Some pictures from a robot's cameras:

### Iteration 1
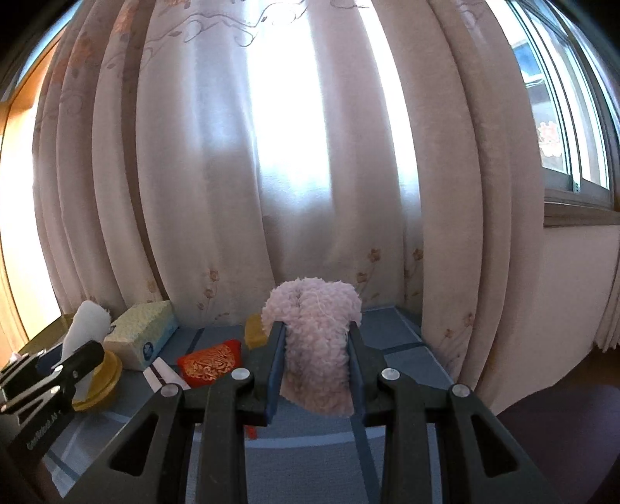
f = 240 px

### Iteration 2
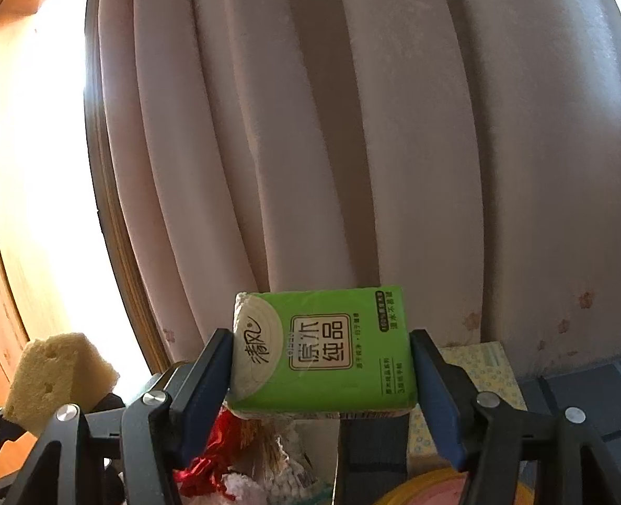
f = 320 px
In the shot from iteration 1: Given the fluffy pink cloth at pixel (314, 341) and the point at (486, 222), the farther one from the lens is the point at (486, 222).
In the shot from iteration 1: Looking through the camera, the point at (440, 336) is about 24 centimeters away.
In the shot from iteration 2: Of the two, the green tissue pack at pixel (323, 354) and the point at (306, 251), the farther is the point at (306, 251).
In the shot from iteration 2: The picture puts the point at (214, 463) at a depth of 17 centimeters.
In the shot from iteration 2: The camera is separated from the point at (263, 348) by 11 centimeters.
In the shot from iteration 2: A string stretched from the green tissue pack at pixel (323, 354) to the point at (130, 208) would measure 26 centimeters.
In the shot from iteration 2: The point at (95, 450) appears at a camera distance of 6 centimeters.
